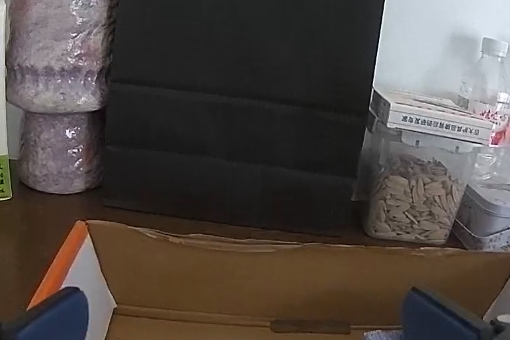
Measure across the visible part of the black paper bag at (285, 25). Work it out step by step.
True size ≈ 24.7 cm
Opposite edges: (120, 1), (378, 39)
Size in pixels = √((378 - 120)² + (39 - 1)²) = 261 px
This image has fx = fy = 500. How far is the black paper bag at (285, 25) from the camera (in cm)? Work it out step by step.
Distance = focal length · true size / size in pixels = 500 · 24.7 / 261 = 47.3 cm
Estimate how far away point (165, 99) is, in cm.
47.5
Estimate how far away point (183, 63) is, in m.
0.465
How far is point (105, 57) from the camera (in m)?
0.480
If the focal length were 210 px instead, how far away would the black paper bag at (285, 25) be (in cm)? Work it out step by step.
Distance = focal length · true size / size in pixels = 210 · 24.7 / 261 = 19.9 cm
